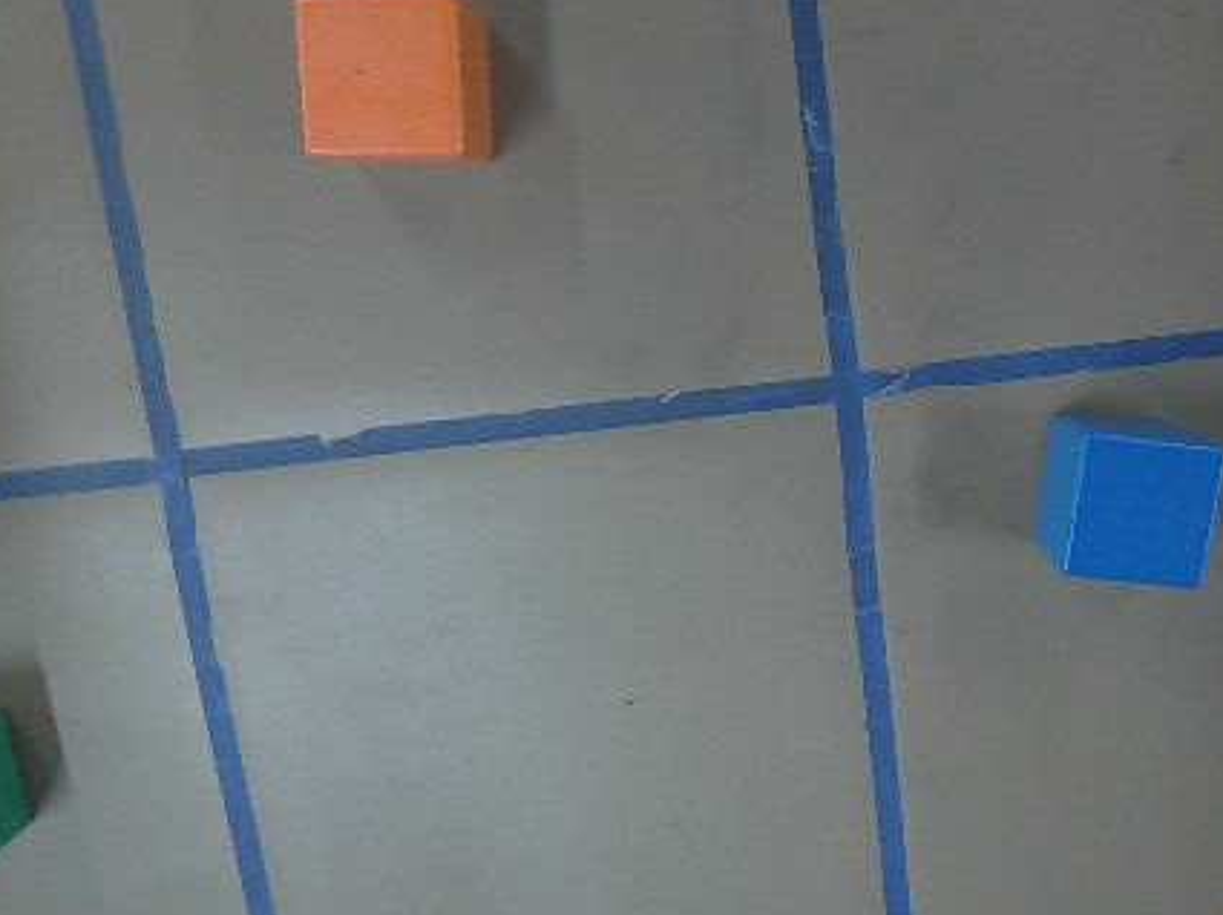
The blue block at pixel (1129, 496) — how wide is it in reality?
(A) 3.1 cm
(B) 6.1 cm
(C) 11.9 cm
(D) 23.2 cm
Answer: B
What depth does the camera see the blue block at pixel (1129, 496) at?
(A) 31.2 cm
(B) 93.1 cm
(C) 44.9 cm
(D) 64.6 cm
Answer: C
